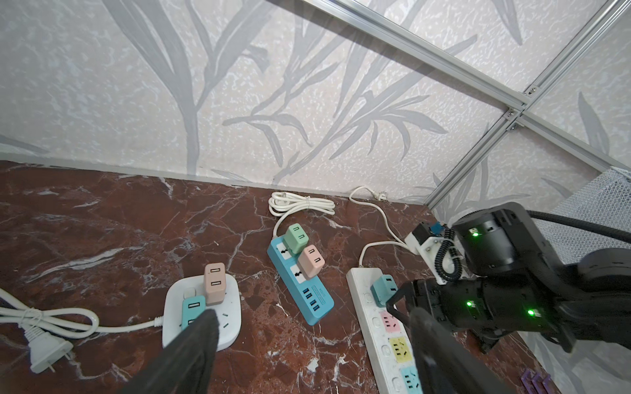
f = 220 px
Operator: Is the straight-line distance from the robot's fingertips to the green charger at (x=296, y=239) at most 0.54 metres? True or false?
Robot: True
Operator: On the screen, to get to the round hub, which vertical direction does the green charger at (x=296, y=239) need to take?
Robot: Down
Operator: The gripper should line up with the round hub; which way should it move sideways?
Robot: Left
Operator: Going from the pink charger at (x=309, y=261) to the green charger at (x=296, y=239), what are the camera-frame left/right, up/down and forward/back distances?
Robot: Left by 0.024 metres, then up by 0.033 metres, then forward by 0.018 metres
Operator: Would the gripper's fingertips pass the round hub on a forward move of 0.3 metres? True or false?
Robot: True
